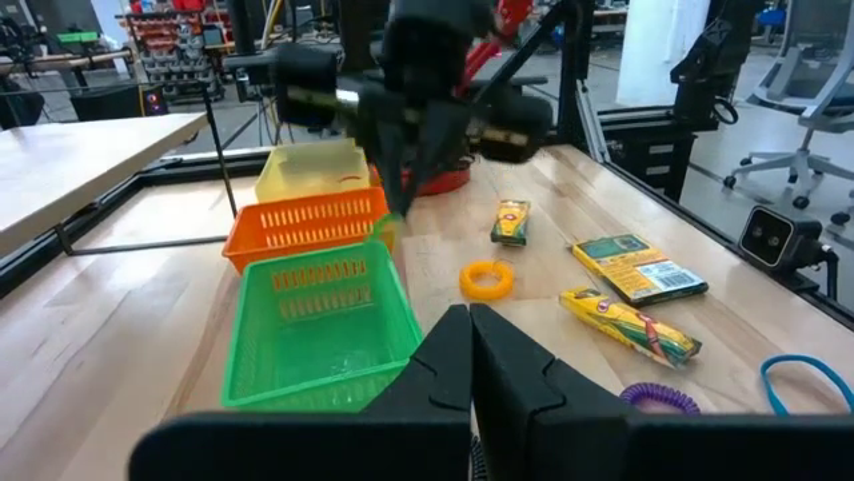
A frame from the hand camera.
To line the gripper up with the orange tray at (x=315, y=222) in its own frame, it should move 136 mm left and 82 mm down.
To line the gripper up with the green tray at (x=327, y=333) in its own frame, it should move 95 mm left and 132 mm down.
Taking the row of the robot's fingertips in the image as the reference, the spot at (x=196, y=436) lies below it.
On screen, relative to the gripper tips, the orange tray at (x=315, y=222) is higher.
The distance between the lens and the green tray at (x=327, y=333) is 350 mm.
